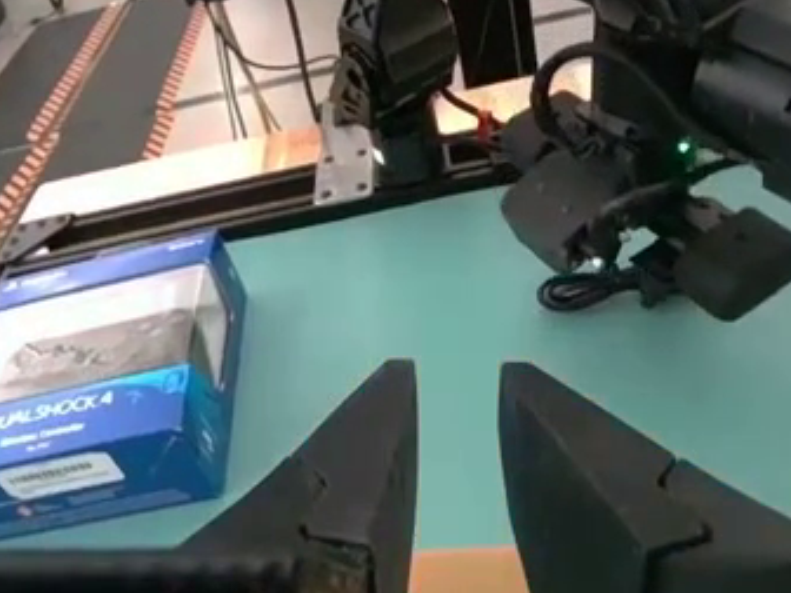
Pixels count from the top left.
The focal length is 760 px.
- tool tip to the blue box near x=78, y=436 along axis: 273 mm
- Cam-frame TCP up/down to face the blue box near x=78, y=436: down
- the blue box near x=78, y=436 sideways distance from gripper: 188 mm left
